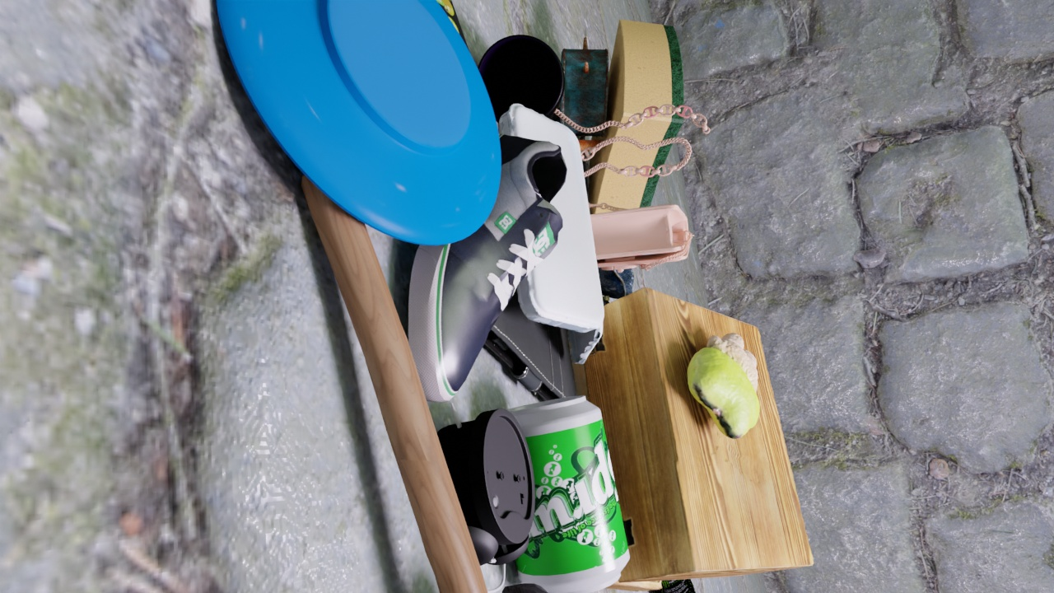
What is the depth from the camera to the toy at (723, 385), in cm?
74.9
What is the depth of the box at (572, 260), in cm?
70.0
